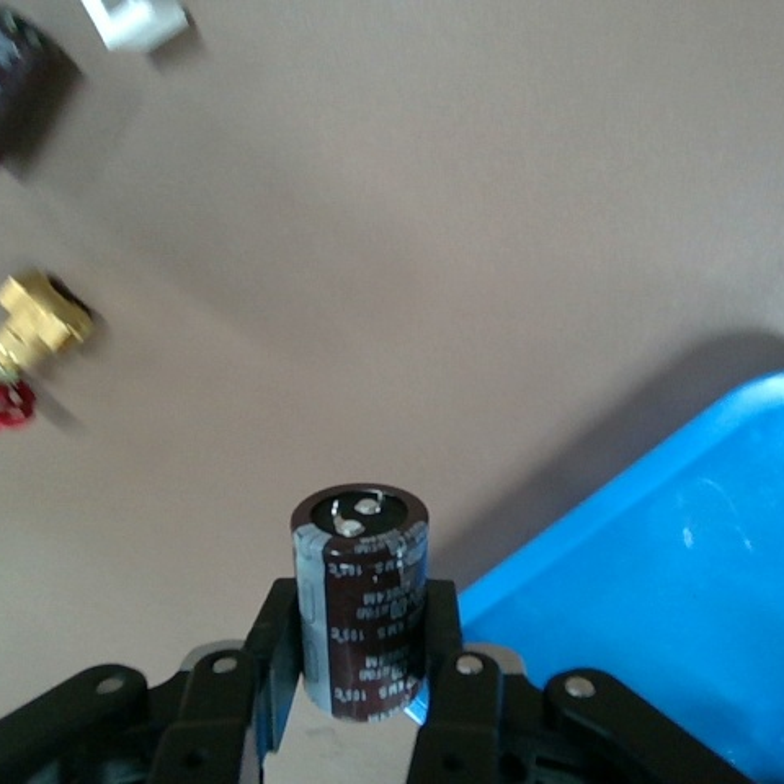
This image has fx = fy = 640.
(1) Determine whether the dark cylindrical electrolytic capacitor at (358, 534) is narrower than 0.04 m.
[A] No
[B] Yes
Solution: B
(2) What is the longest dimension of the dark cylindrical electrolytic capacitor at (358, 534)?
[A] 0.037 m
[B] 0.052 m
Solution: B
